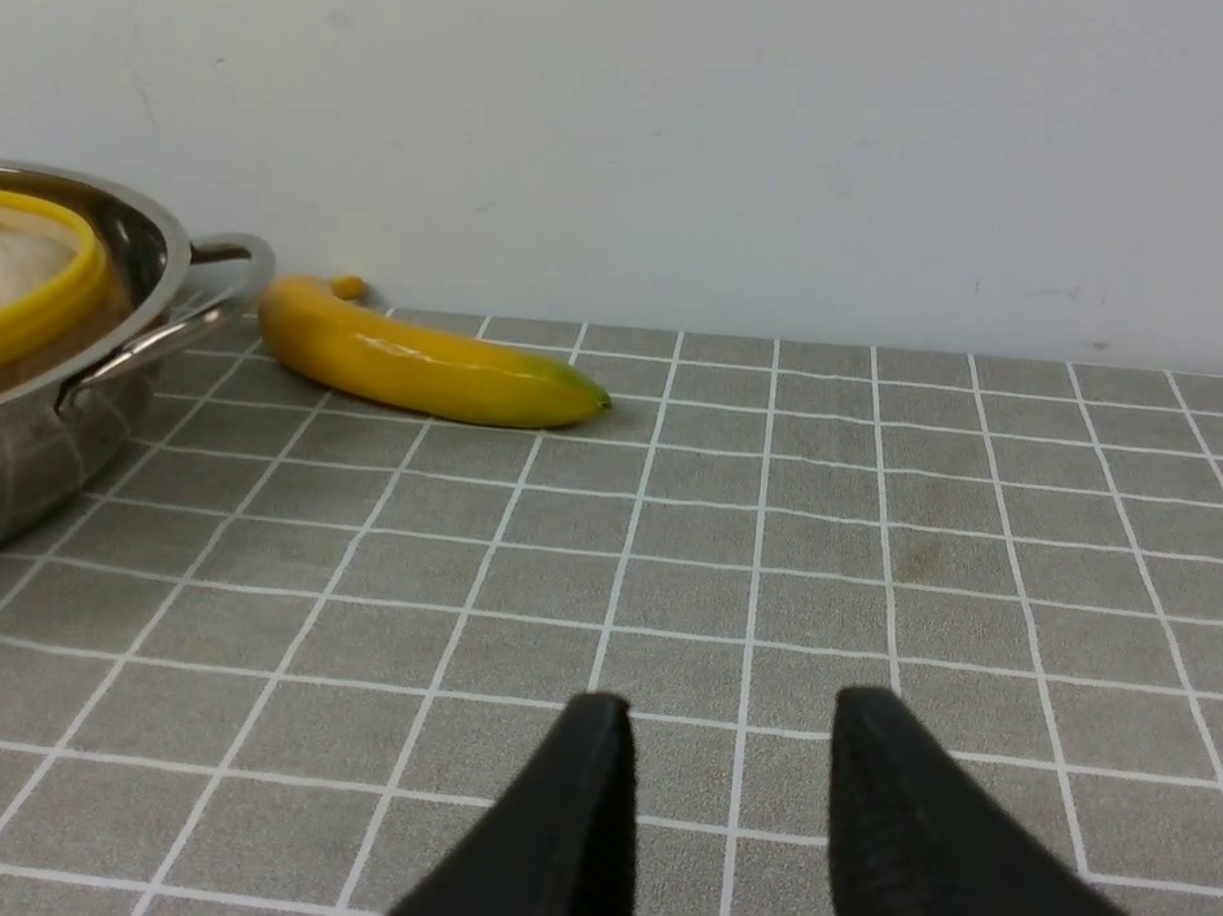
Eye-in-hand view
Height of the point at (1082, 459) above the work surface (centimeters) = 0.0
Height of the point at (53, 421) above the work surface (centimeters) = 5.3
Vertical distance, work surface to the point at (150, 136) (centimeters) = 7.1
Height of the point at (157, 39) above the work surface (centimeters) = 11.5
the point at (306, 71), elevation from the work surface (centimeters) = 10.5
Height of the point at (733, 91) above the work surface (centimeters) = 11.0
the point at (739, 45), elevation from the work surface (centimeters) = 12.8
